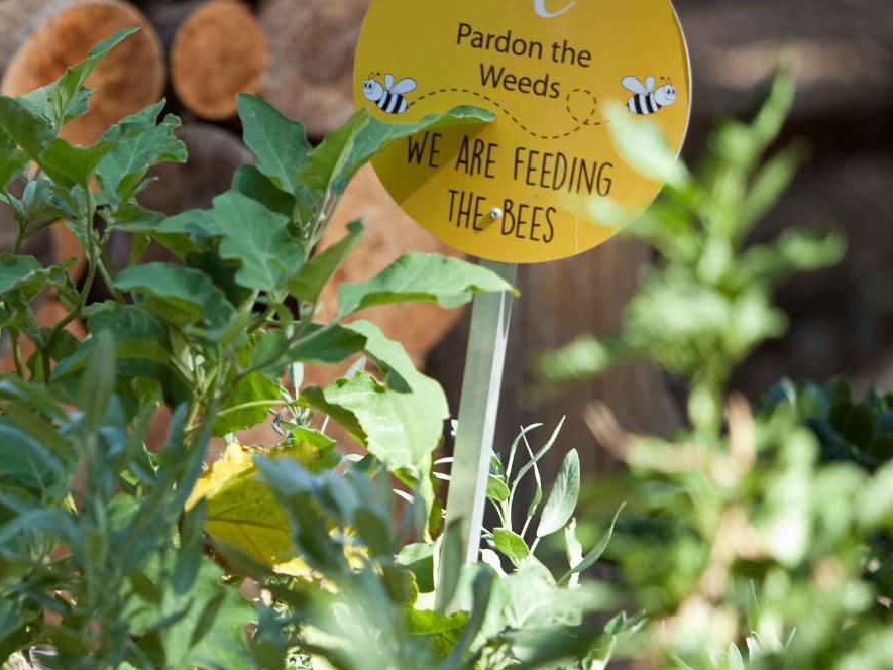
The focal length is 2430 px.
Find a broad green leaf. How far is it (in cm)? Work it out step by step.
Pixel: (370, 144)
Opposite edges: (298, 175), (488, 112)
Size in the image = √((488 - 298)² + (175 - 112)²) = 200 px
Actual size ≈ 10.4 cm
Distance from the camera = focal length · actual size / size in the image = 2430 · 10.4 / 200 = 126.4 cm
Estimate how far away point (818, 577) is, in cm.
106.7
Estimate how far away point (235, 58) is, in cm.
204.5
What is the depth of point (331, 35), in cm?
211.2
